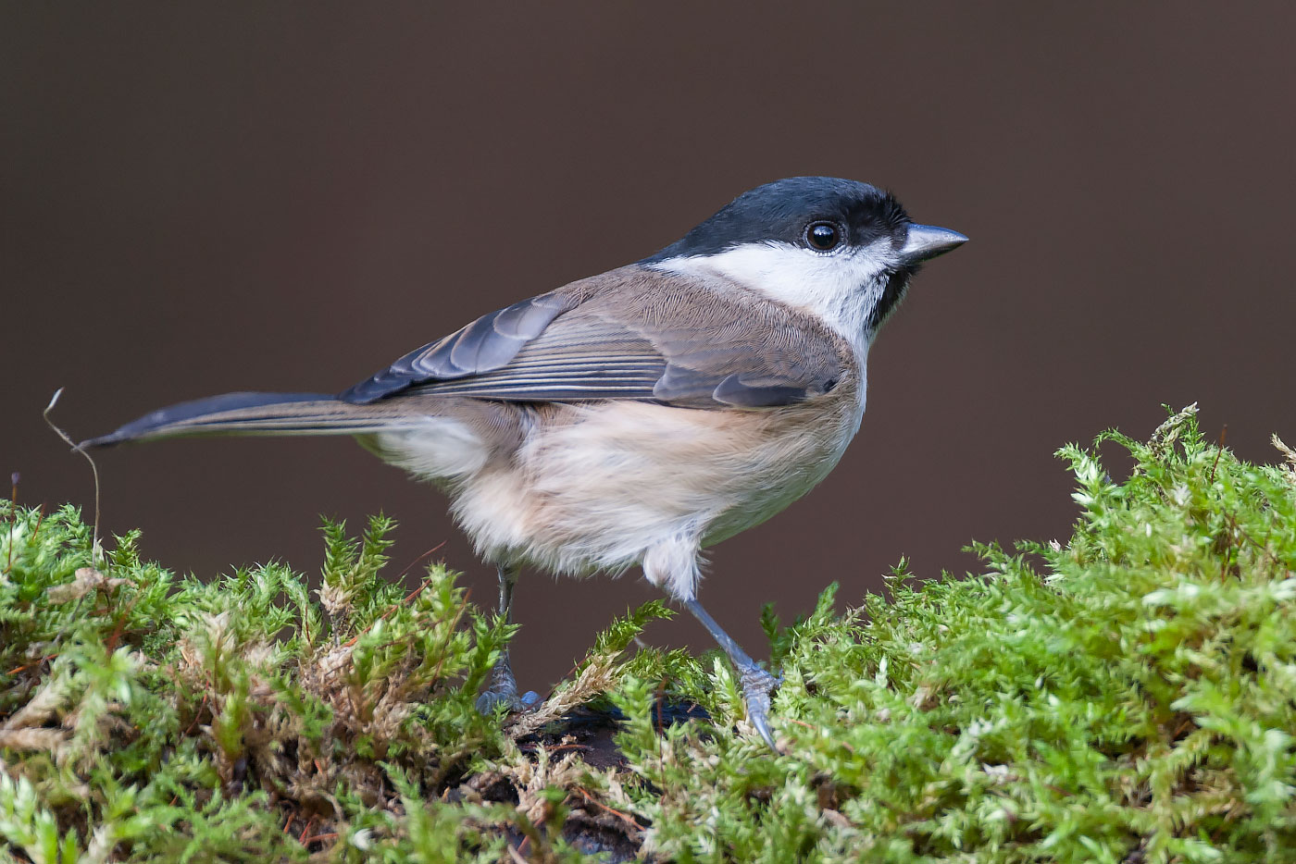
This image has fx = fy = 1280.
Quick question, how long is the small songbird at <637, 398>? About 4.5 in
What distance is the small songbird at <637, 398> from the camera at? About 6.4 in
